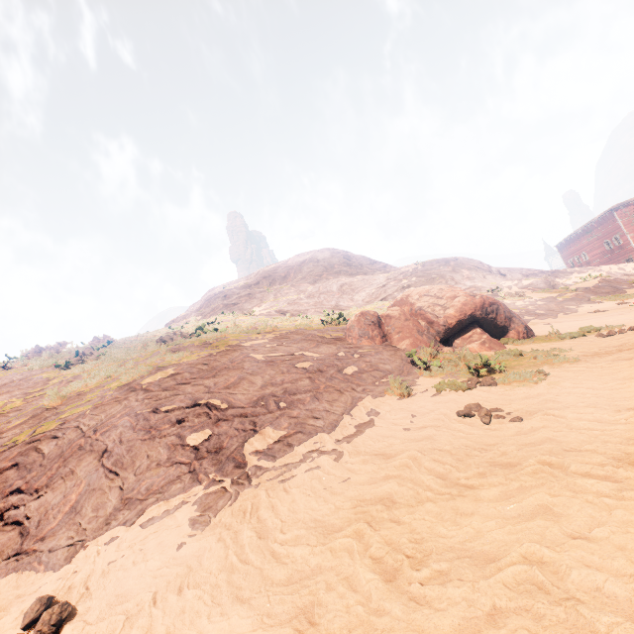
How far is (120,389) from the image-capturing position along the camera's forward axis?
6.89m

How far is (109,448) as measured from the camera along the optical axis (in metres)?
5.07

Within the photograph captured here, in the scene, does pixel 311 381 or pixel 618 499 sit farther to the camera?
pixel 311 381

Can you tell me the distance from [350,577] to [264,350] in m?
6.64

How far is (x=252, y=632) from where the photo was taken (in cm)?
220

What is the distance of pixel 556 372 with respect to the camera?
593cm

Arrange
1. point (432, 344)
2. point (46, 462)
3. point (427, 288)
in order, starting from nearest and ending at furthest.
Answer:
1. point (46, 462)
2. point (432, 344)
3. point (427, 288)

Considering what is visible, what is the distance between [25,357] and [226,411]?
11.4 meters

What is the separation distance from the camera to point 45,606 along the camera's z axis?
293cm

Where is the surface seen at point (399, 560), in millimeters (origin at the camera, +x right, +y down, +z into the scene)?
(644, 1894, 2469)

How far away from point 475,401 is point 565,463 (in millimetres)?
2344

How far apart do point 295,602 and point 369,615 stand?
0.61 meters

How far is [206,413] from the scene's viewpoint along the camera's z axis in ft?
19.0

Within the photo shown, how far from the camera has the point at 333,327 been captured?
12430 millimetres

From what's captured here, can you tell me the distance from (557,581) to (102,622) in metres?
3.43

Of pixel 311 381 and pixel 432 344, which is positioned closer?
pixel 311 381

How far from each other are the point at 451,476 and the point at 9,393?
433 inches

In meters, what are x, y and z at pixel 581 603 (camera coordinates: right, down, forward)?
(1.38, 1.50, 1.66)

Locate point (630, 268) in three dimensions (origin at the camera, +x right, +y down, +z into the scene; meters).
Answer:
(34.65, -5.31, 35.03)

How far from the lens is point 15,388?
29.2 ft

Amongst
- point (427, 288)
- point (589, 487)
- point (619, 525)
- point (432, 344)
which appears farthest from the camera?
point (427, 288)

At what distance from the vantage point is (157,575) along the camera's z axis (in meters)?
3.04

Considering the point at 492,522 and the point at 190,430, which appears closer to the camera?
the point at 492,522
